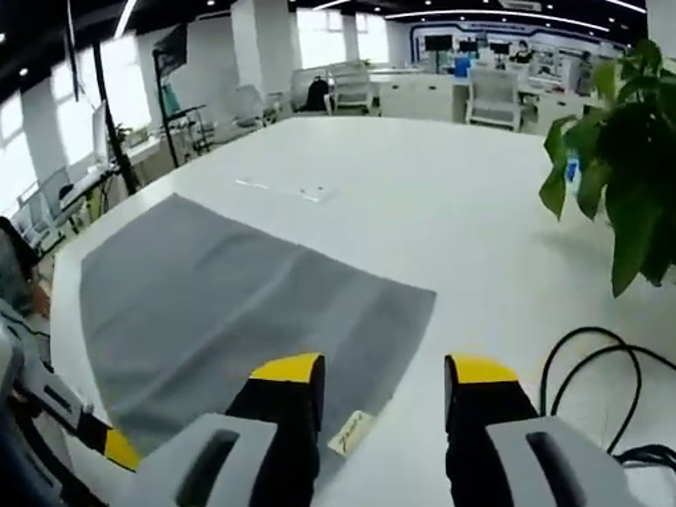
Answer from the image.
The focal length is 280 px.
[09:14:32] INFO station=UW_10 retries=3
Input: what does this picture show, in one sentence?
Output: it shows a robot gripper's view of a white table with a grey cloth on it, in an office-like room.
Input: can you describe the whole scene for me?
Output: a gripper with yellow-tipped black fingers is held over a white table with a grey cloth spread out on it. there's a leafy green plant and some black cable on the right side. behind the table is a bright office with chairs, desks, monitors and big windows.
Input: Please report the distance between the lens and pixel (147, 163). (Unit: millimetres) No need to be exact. Reply in plain English.
Output: Close to 1969 millimeters.
Input: Taking the white tag at (352, 430) as the closer one, how much farther is the towel at (229, 307), in millimetres? No need to be exact. Reply in plain English.
Output: I'd say 127 millimeters.
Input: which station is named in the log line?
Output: UW_10
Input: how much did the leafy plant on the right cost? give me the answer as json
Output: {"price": null, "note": "can't tell the plant's price from a photo"}
